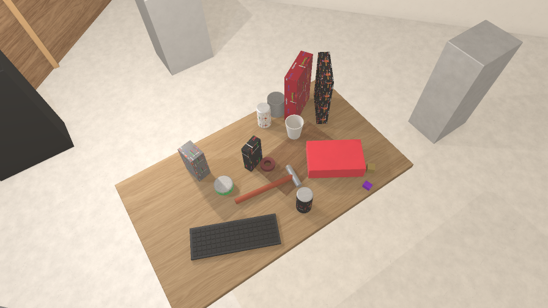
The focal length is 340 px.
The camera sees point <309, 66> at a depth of 5.1 ft.
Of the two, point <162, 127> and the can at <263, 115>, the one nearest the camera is the can at <263, 115>.
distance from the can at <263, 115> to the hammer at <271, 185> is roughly 1.1 ft
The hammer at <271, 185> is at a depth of 4.9 ft.
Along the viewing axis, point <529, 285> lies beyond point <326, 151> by 1.7 ft.
